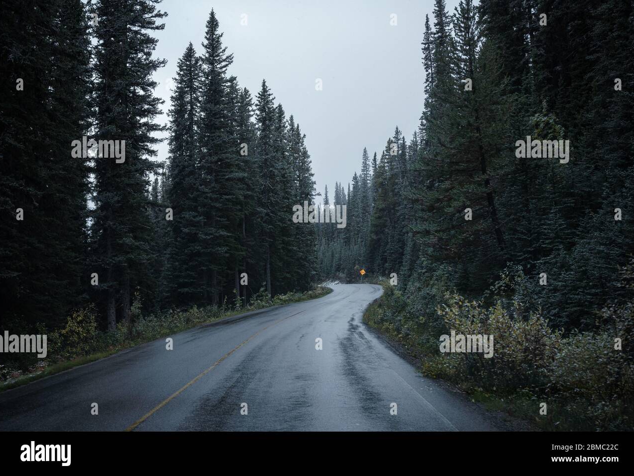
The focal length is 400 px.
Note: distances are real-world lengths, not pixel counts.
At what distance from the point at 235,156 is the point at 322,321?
1532 centimetres

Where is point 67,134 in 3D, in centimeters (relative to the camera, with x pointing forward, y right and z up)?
(1691, -1049, 434)

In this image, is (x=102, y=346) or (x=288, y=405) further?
(x=102, y=346)

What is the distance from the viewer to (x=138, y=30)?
20933 millimetres

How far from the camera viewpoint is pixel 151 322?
20506 mm

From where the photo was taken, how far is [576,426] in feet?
19.4

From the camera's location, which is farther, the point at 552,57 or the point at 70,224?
the point at 552,57

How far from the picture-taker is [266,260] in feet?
144

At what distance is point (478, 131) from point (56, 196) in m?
18.3

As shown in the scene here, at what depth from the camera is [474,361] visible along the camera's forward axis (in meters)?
9.01

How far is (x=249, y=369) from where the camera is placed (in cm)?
1068

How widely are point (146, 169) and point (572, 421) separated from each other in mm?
20545

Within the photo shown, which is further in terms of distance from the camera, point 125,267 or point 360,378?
point 125,267

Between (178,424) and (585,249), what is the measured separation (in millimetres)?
12655

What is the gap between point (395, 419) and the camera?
6.45m

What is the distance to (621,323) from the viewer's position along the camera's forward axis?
6.90 metres

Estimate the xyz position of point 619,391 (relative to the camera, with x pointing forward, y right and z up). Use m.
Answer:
(6.59, 5.00, -2.54)

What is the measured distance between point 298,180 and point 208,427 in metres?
50.4

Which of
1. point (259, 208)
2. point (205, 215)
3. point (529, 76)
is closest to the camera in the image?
point (529, 76)

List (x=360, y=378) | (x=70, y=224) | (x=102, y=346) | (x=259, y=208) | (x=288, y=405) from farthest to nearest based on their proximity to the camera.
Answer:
(x=259, y=208) → (x=70, y=224) → (x=102, y=346) → (x=360, y=378) → (x=288, y=405)

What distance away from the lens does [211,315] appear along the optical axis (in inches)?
1062

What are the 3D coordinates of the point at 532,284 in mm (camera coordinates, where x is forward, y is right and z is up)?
(14265, 7671, -1662)

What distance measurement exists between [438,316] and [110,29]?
20102 mm
